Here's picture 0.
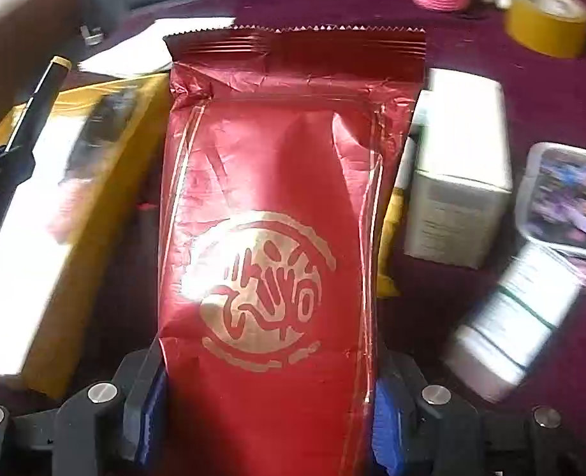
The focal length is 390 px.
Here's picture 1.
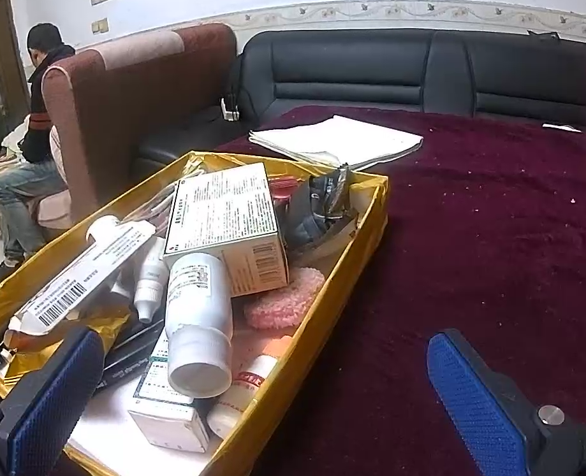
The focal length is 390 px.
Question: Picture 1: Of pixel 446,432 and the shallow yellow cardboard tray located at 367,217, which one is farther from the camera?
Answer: the shallow yellow cardboard tray located at 367,217

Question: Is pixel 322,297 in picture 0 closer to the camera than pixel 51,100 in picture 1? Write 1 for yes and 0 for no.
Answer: 1

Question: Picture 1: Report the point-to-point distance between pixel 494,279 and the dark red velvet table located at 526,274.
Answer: roughly 3.2 cm

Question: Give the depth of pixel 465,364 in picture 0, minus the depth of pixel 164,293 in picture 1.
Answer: -9.4 cm

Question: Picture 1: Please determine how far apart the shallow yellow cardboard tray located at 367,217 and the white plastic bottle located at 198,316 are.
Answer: roughly 16.3 cm

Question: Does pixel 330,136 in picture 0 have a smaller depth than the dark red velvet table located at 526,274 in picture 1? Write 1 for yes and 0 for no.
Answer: 1

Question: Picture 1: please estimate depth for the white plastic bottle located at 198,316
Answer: roughly 17.9 cm

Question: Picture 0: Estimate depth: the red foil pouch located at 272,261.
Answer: roughly 9.6 cm

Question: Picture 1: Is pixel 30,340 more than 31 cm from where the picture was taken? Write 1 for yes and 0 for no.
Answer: 0

